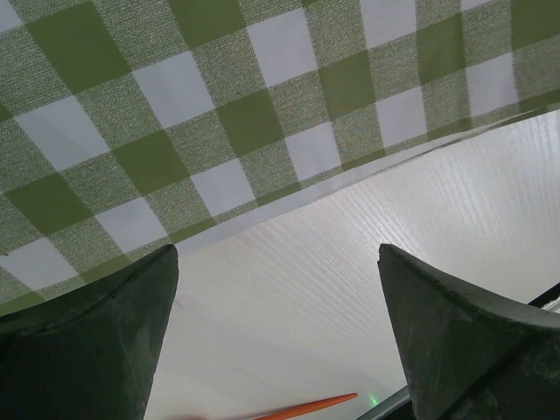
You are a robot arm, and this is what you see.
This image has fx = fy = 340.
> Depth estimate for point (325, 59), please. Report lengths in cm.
Close to 14.9 cm.
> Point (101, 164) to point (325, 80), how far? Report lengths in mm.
It's about 106 mm.
